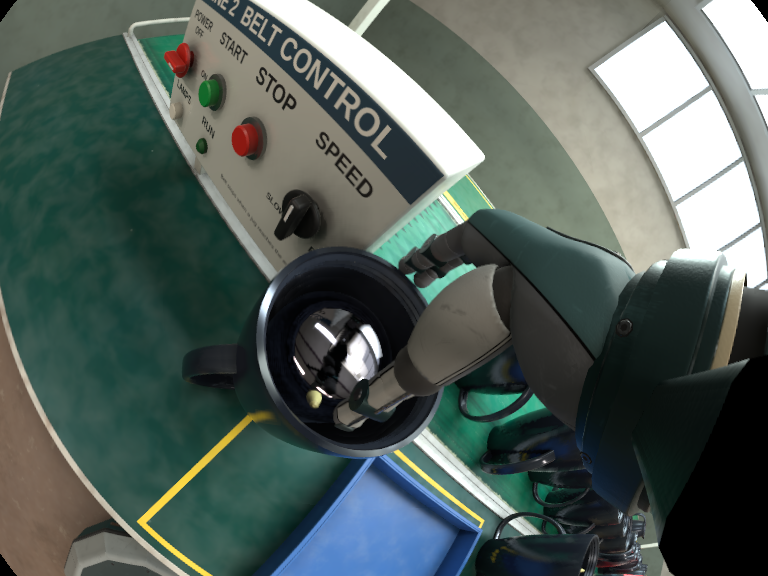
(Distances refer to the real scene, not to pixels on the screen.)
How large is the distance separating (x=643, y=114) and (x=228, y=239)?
9.388ft

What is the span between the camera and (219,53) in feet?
0.528

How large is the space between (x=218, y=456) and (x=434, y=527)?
13.94 inches

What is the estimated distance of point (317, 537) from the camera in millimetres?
250

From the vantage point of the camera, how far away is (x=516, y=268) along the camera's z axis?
76 millimetres

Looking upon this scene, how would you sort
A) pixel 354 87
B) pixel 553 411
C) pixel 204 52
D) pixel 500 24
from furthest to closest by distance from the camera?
pixel 500 24 > pixel 204 52 > pixel 354 87 > pixel 553 411

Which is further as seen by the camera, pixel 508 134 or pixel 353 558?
pixel 508 134

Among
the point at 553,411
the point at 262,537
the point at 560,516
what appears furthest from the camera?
the point at 560,516

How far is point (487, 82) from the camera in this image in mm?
1908

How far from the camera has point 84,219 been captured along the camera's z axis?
0.715 feet

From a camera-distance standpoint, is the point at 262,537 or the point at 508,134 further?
the point at 508,134

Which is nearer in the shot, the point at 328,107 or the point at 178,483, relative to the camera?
the point at 328,107

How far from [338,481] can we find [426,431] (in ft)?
0.568

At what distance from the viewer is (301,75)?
143 mm

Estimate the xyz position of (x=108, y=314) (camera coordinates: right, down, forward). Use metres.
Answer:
(-0.325, 0.031, 0.217)

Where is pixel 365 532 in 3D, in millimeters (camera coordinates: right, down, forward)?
(-26, 338, 285)

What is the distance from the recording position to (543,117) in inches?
72.11

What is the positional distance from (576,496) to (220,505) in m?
0.771

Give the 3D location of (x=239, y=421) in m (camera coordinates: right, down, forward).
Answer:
(-0.169, 0.156, 0.274)

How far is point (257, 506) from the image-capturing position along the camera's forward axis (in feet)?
0.774

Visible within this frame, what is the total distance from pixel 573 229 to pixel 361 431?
274.7 centimetres

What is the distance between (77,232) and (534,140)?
2.761 m

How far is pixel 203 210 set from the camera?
34.4 cm
